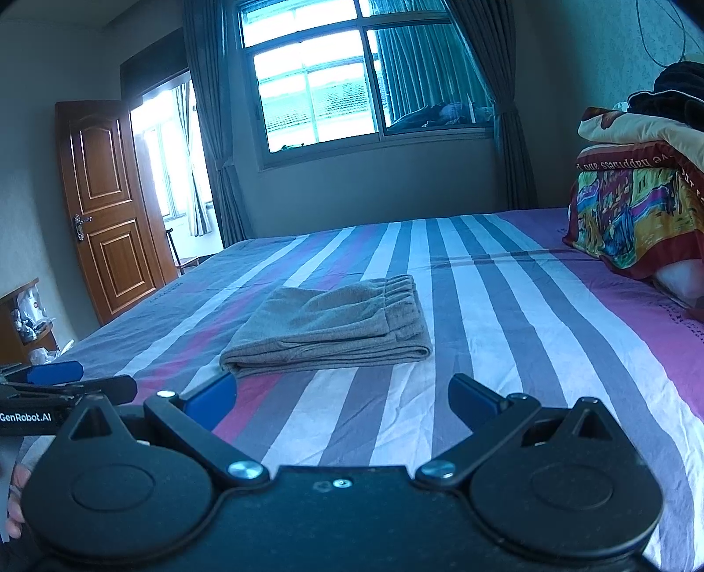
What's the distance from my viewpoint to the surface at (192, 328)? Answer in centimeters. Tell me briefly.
Along the camera's viewing axis, the surface at (192, 328) is 64.5 centimeters out.
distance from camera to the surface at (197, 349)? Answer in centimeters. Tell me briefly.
The surface at (197, 349) has a depth from the camera of 55.3 centimeters.
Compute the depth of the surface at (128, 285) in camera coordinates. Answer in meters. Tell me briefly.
Looking through the camera, the surface at (128, 285) is about 2.149 meters away.
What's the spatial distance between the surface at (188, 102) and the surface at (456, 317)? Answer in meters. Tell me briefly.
From the surface at (188, 102) to the surface at (456, 317) it is 3.793 meters.
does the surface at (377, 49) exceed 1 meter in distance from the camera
yes
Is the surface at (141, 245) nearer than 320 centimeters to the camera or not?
yes
